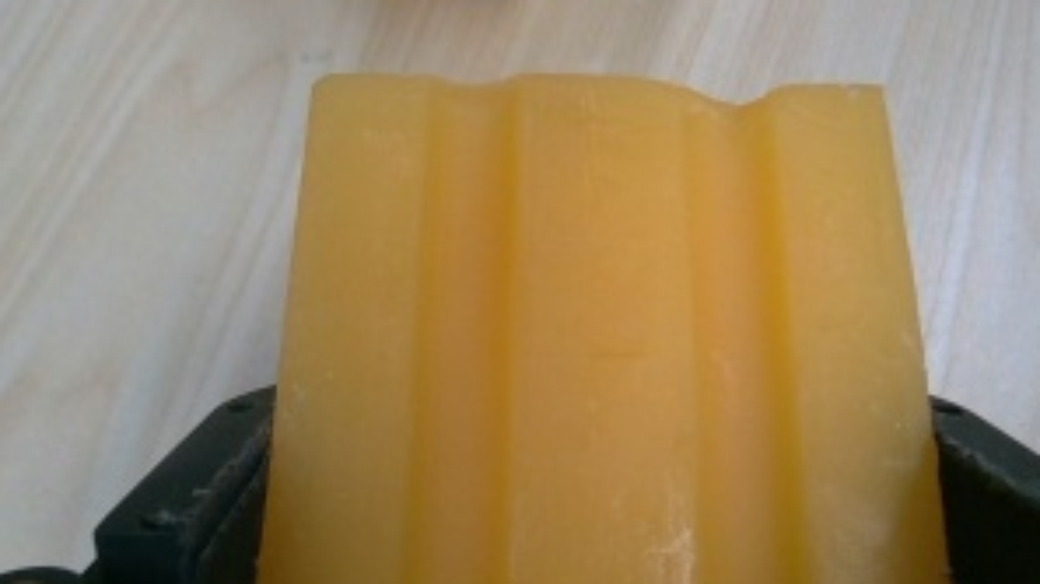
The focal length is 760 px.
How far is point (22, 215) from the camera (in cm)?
16.7
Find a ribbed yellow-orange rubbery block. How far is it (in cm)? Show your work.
Location: (604, 582)
Edges: (274, 438), (929, 438)
Size in the image = 929 - 274 = 655 px
Physical size ≈ 6.7 cm
Distance from the camera = focal length * physical size / size in the image = 760 * 6.7 / 655 = 7.8 cm
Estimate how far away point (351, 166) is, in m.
0.085
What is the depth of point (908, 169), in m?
0.162
